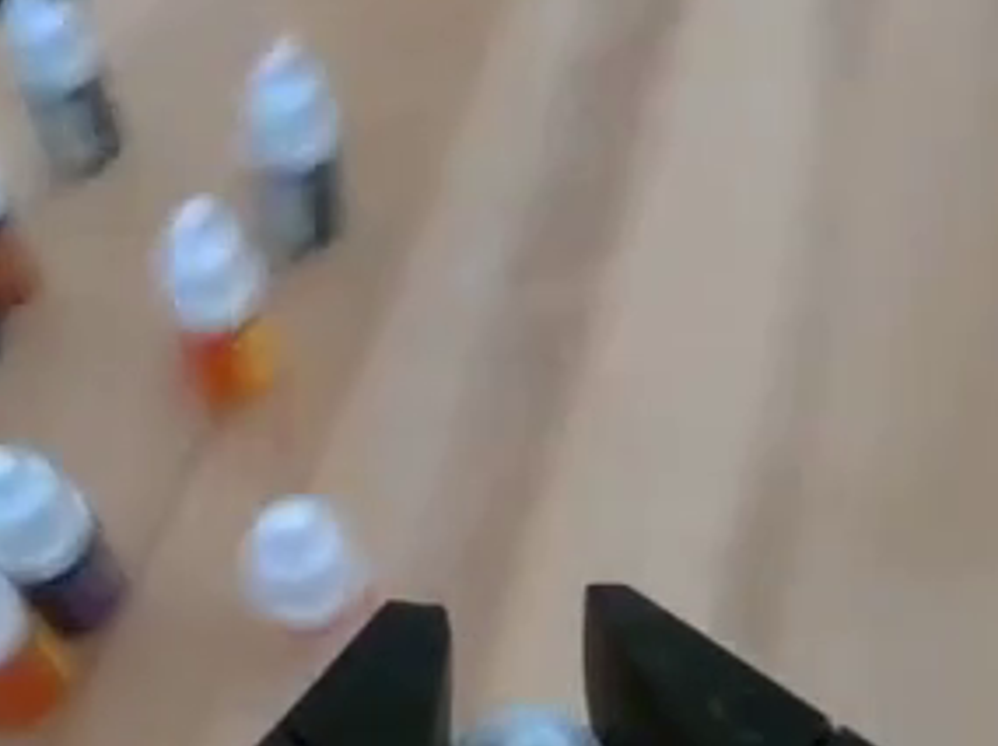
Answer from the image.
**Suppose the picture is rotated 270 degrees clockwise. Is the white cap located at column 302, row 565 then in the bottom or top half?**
bottom

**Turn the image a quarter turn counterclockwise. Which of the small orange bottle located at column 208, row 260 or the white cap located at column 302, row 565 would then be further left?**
the small orange bottle

